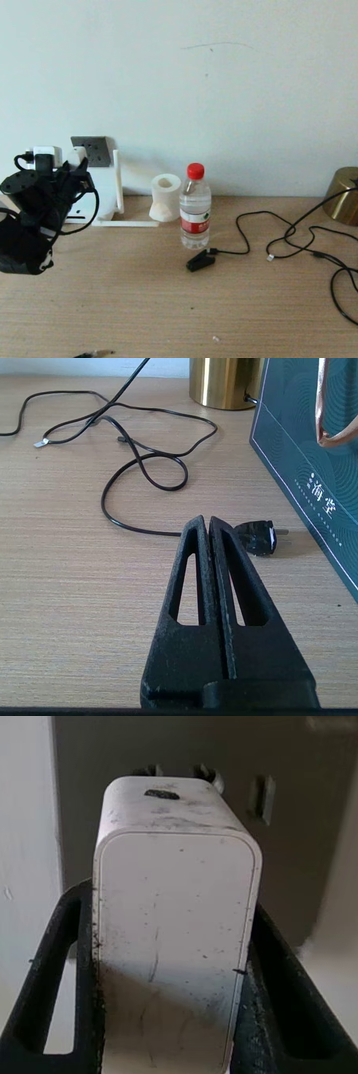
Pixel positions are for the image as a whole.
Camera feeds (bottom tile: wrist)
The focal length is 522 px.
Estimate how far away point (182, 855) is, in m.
0.090
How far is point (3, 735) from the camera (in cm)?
15.3
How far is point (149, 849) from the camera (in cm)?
9.0
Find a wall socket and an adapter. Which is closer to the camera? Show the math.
Wall socket: at (312, 821), depth ≈ 15.7 cm
Adapter: at (177, 939), depth ≈ 9.6 cm
Comparison: 9.6 < 15.7
Closer: adapter
